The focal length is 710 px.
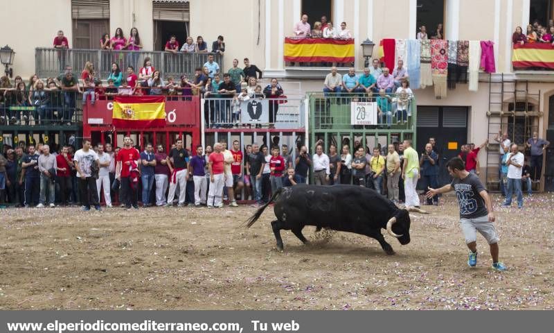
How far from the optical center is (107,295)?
8945 millimetres

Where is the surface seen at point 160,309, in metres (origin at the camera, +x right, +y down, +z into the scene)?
(-1.37, 1.67, 8.35)

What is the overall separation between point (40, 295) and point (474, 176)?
242 inches

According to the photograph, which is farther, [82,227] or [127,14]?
[127,14]

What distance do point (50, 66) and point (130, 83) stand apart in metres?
3.81

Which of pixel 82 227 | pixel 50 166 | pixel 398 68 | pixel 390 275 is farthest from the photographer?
pixel 398 68

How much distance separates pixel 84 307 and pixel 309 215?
4.55 m

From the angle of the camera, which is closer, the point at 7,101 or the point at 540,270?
the point at 540,270

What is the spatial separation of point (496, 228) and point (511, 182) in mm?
4568

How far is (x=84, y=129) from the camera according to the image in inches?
788

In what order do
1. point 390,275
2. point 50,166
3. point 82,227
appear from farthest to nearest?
point 50,166 > point 82,227 > point 390,275

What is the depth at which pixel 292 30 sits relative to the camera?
23797 mm

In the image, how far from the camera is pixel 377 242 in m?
13.0

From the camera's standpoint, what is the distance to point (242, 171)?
1956cm

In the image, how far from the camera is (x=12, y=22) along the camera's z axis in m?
23.5

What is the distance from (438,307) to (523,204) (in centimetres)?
1227

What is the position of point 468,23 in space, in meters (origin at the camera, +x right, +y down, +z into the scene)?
(6.57, -4.91, 24.41)

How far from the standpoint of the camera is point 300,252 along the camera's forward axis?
1191 cm

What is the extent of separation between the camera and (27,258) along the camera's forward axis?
36.8ft

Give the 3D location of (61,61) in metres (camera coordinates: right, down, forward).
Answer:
(-7.12, -3.46, 23.47)

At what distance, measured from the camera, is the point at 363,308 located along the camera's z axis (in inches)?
333

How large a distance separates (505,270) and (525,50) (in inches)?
612
